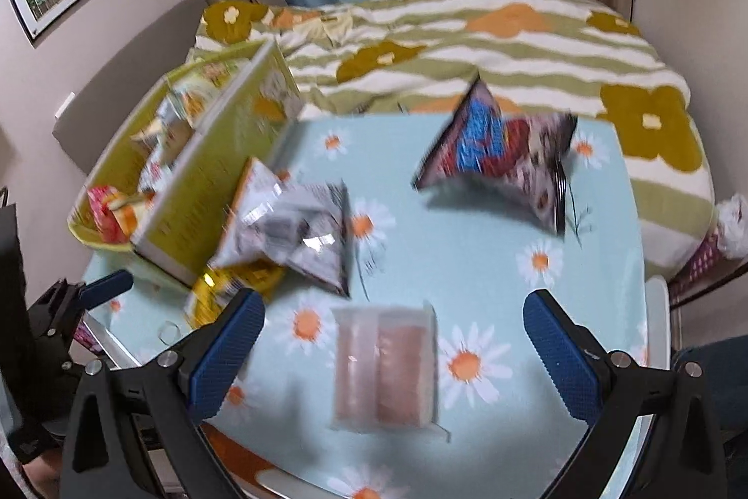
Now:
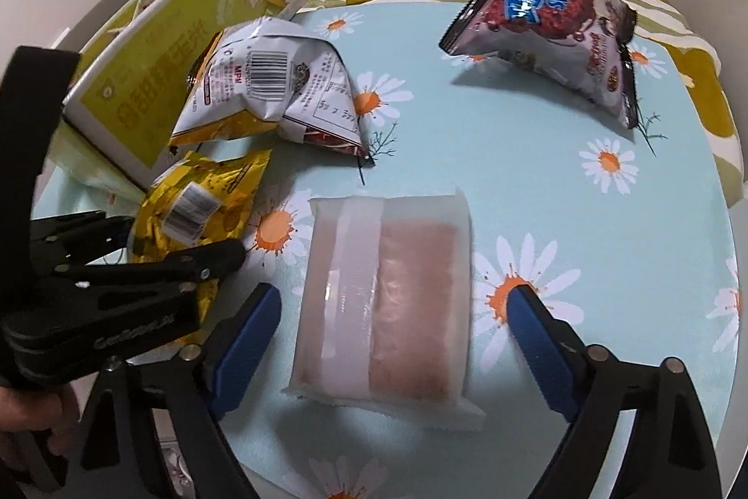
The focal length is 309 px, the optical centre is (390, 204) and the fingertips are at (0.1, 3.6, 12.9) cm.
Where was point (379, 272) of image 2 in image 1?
[378, 355]
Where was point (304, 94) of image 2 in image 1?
[304, 246]
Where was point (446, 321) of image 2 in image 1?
[419, 382]
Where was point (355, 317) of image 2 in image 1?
[366, 382]
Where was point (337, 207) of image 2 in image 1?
[349, 317]
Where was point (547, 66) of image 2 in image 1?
[495, 188]
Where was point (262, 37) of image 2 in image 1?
[274, 208]
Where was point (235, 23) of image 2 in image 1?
[250, 158]
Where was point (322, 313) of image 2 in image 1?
[347, 380]
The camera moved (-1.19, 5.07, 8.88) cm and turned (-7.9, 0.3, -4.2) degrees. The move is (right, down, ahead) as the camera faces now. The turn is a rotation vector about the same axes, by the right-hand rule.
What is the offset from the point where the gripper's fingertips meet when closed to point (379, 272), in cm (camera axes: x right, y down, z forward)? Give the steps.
Same point in image 1: (378, 355)
Lens distortion: too large to triangulate
Estimated depth ~ 11.8 cm
Right of the camera = (x - centre x) * depth / focal length = (379 - 390) * 11.8 / 309 = -0.4 cm
Down from the camera = (y - centre y) * depth / focal length = (272 - 204) * 11.8 / 309 = 2.6 cm
From the fingertips = (right, down, depth) - fingertips = (-0.4, 2.6, 11.8) - (0.1, 3.6, 12.9) = (-0.5, -1.0, -1.1) cm
Between the fingers? maybe
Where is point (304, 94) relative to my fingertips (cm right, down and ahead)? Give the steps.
Same point in image 1: (304, 246)
Lens distortion: too large to triangulate
Estimated depth ~ 16.2 cm
Right of the camera ~ -4.9 cm
Down from the camera ~ -6.2 cm
From the fingertips = (right, down, depth) - fingertips = (-4.9, -6.2, 16.2) - (0.1, 3.6, 12.9) = (-5.0, -9.8, 3.3) cm
Between the fingers? no
